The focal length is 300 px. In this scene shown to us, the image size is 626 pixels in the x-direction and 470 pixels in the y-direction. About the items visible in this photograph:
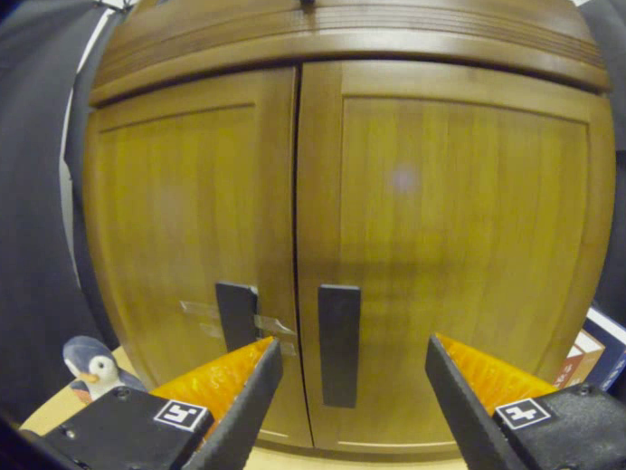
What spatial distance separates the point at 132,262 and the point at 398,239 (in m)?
0.274

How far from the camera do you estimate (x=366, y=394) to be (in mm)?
253

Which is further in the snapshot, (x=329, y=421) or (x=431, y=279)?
(x=329, y=421)

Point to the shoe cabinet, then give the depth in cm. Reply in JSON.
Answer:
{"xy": [350, 194], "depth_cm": 20.8}

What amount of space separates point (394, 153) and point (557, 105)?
0.501ft

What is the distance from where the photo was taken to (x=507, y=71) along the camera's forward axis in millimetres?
155

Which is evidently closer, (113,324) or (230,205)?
(230,205)

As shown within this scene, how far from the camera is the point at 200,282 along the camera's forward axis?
0.852ft

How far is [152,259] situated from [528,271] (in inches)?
13.79

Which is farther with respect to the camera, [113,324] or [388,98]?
[113,324]

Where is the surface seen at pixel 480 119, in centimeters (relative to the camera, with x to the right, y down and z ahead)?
(12.0, -9.7, 17.0)

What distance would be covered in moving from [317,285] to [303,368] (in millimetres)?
112

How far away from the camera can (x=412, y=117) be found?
7.20 inches

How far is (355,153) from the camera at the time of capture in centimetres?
20.0

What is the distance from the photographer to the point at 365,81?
0.604 feet

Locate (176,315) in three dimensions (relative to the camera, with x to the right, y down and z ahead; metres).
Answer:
(-0.151, 0.098, 0.279)

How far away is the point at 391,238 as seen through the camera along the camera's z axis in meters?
0.208

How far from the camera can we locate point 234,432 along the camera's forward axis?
2.98 inches
